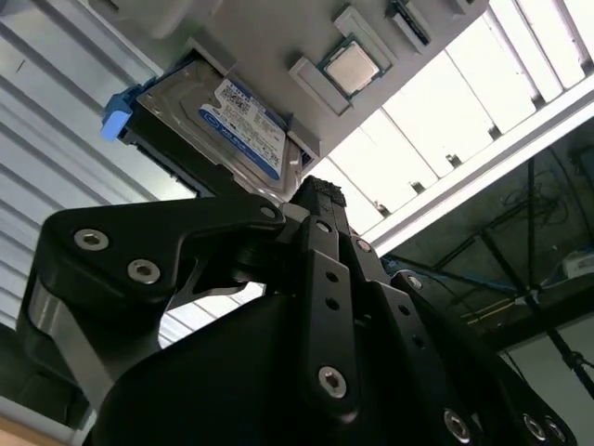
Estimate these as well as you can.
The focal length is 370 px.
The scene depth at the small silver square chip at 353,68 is 0.280 metres.
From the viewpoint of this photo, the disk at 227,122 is 0.216 metres away.
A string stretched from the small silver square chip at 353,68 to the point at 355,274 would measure 0.217 metres.
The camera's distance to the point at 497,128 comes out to 0.322 metres.
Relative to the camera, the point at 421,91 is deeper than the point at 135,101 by 0.145 metres.
